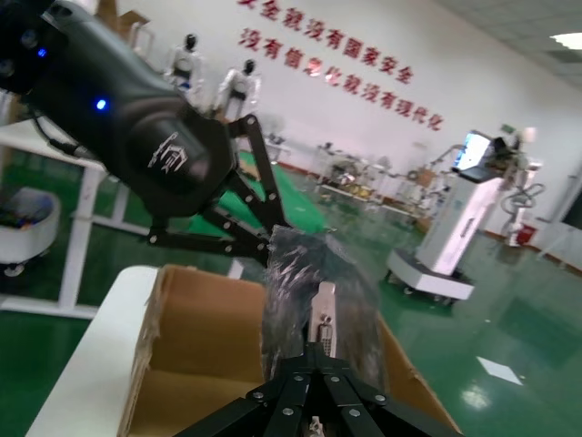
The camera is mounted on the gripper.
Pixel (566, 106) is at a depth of 21.8 feet.
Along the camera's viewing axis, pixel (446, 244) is 9.8 feet out.
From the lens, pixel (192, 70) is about 16.3 feet away.
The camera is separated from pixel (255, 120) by 0.8 feet.
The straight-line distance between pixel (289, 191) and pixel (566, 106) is 24.1 feet.
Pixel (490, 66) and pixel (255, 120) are 24.8 feet apart.
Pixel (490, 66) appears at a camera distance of 20.7 feet.
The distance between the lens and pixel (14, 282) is 5.1 feet.
